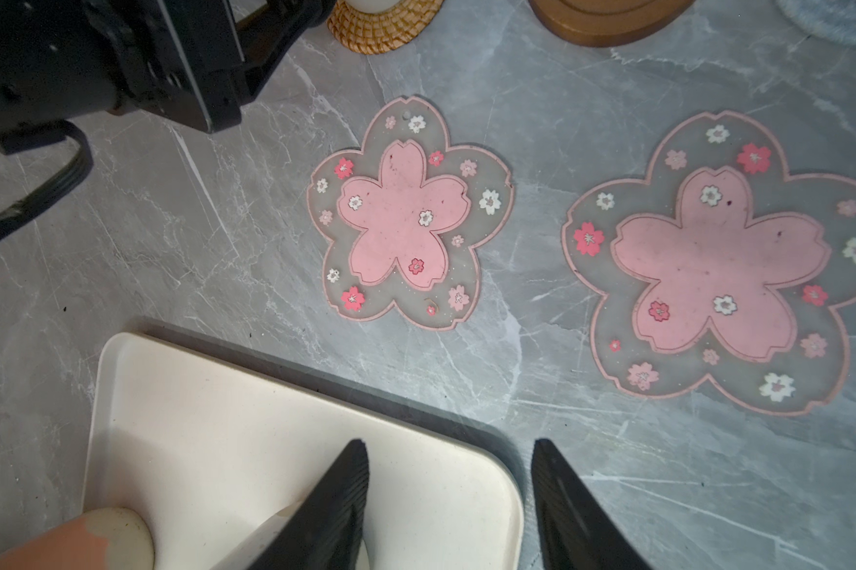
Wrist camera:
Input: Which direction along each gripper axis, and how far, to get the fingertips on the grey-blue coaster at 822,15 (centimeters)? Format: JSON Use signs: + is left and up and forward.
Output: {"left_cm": -19.3, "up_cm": 12.0, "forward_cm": 14.0}
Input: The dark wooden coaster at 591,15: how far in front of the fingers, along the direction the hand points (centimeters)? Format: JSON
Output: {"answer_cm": 17.3}
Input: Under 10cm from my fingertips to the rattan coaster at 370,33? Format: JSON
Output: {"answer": false}
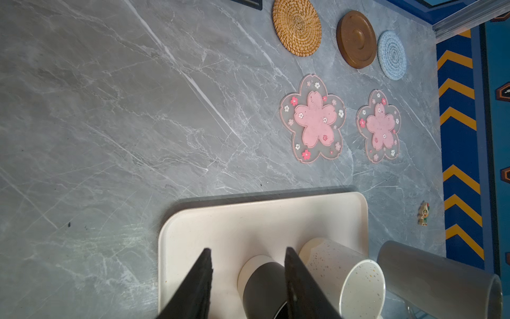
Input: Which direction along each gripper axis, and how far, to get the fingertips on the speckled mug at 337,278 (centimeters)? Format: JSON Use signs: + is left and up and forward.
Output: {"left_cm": -11.5, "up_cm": -14.5, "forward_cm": 7.6}
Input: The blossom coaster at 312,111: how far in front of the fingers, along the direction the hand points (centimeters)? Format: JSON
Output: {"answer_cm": 26.8}
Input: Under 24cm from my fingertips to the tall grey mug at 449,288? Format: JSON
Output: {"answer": false}
